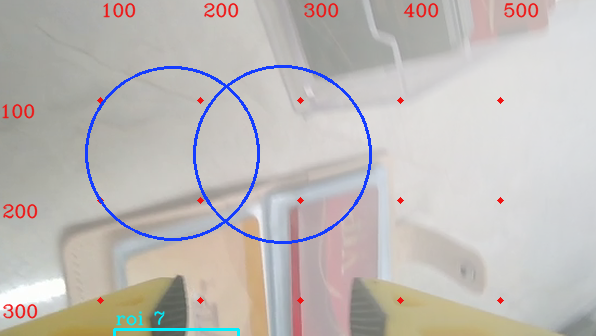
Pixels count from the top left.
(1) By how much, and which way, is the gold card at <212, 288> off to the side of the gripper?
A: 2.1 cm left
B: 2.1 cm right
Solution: A: 2.1 cm left
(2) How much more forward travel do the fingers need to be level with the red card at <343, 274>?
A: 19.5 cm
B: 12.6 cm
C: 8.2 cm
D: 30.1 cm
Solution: C: 8.2 cm
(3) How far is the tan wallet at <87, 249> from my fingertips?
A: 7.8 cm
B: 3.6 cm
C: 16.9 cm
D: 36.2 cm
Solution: A: 7.8 cm
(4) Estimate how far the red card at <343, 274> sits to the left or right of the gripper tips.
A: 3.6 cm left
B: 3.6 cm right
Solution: B: 3.6 cm right
